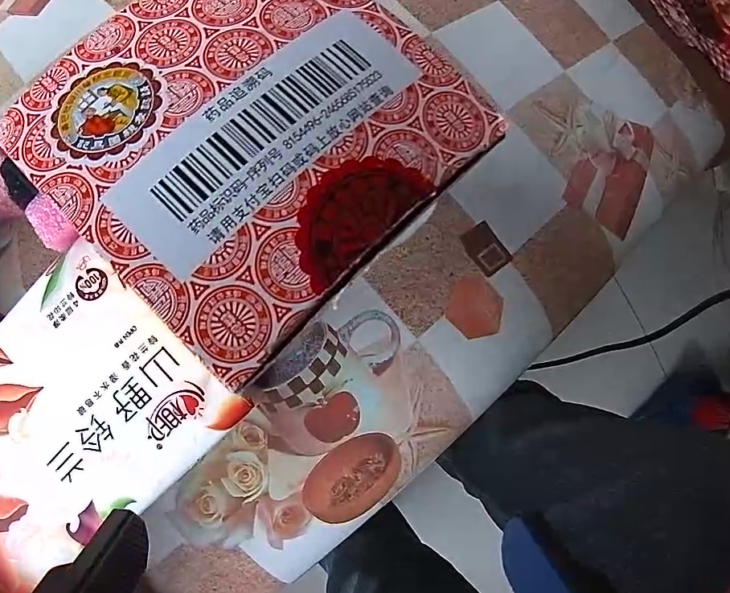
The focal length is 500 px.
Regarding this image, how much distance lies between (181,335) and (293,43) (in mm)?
61

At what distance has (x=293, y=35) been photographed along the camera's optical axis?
0.294 feet

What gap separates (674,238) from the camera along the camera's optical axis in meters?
0.981

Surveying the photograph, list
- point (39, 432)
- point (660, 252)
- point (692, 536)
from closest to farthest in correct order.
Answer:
point (39, 432)
point (692, 536)
point (660, 252)

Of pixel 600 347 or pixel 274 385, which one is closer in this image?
pixel 274 385

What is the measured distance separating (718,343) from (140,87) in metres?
1.312

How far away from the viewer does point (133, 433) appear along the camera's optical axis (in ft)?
0.501

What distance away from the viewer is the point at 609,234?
10.78 inches

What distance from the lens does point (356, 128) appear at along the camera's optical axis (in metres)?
0.090

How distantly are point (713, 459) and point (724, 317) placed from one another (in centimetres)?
108.0

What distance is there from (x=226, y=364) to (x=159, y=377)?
9.0 cm

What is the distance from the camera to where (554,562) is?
8.1cm

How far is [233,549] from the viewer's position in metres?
0.213

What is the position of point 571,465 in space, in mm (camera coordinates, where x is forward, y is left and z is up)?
(289, -137, -104)

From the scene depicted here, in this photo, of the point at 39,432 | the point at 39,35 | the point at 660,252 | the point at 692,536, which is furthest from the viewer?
the point at 660,252

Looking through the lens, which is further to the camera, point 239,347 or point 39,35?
point 39,35

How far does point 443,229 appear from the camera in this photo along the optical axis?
0.832 feet

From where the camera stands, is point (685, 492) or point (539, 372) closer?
point (685, 492)

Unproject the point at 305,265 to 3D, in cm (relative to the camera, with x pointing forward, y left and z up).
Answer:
(8.6, 1.0, 0.6)

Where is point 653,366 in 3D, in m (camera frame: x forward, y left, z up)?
(0.949, -0.637, -0.126)

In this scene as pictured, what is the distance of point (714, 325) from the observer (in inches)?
39.55

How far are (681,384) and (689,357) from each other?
100 mm

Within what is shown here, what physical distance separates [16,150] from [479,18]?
28.9 cm
